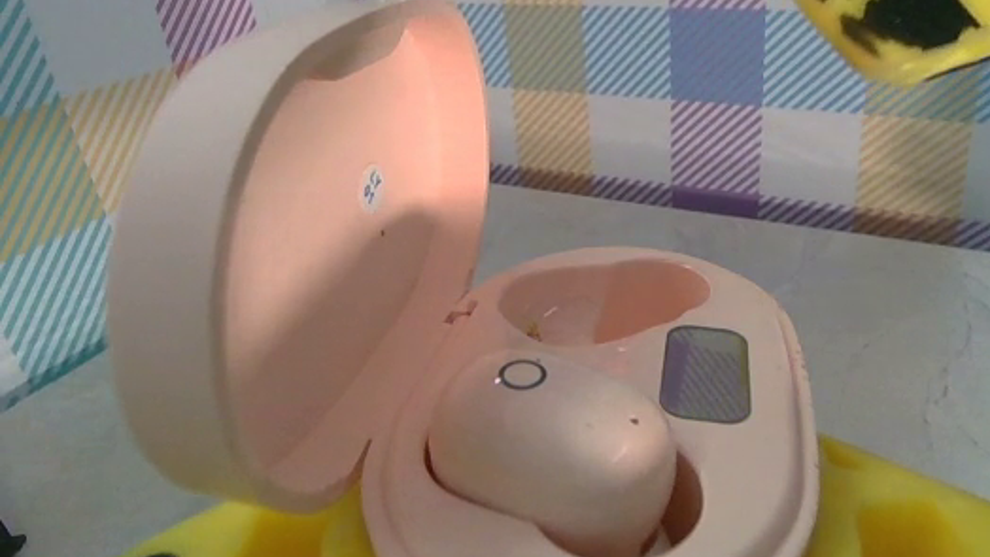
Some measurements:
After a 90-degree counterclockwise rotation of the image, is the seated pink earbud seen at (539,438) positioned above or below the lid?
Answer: Above
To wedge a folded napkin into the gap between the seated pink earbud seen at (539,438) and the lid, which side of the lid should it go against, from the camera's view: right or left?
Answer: Right
